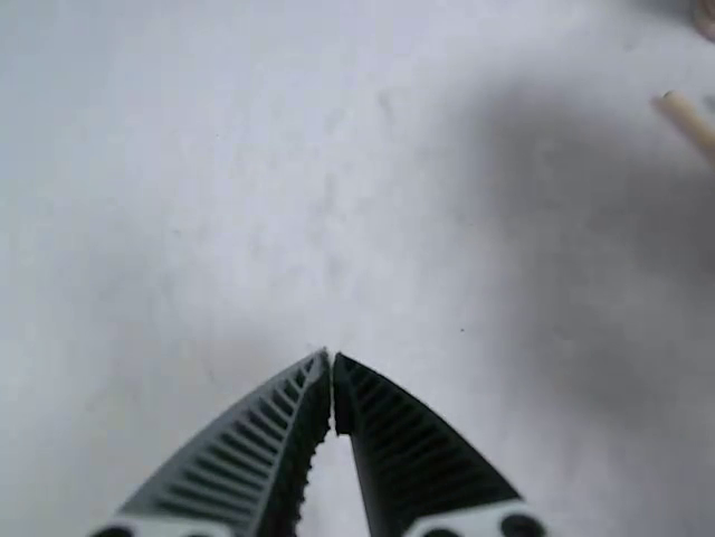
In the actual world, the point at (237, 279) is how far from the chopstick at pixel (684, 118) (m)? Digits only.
0.172
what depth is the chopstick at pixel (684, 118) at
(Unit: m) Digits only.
0.181
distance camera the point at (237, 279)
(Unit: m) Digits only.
0.191
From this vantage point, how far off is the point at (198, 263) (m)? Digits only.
0.195
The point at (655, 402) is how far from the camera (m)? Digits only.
0.157
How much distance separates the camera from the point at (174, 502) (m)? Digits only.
0.081
